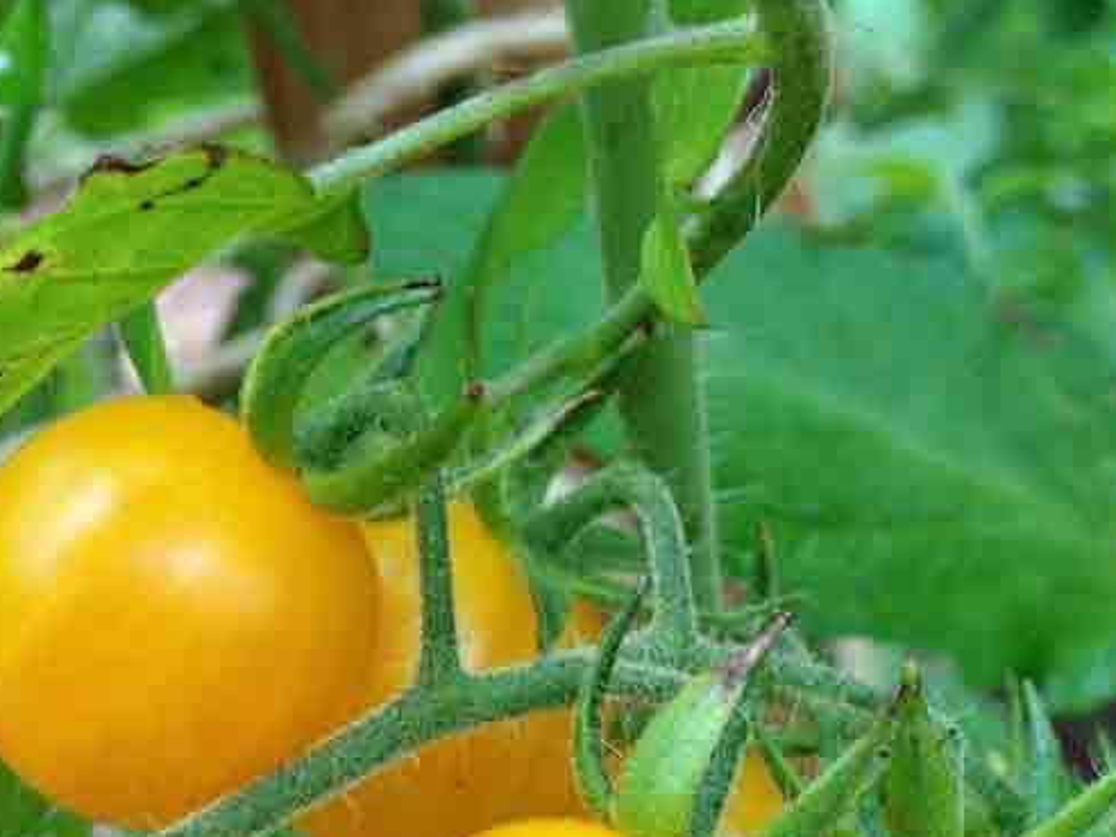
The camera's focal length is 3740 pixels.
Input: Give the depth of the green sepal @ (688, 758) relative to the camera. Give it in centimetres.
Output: 20.8
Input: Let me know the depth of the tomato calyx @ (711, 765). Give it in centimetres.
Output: 20.8
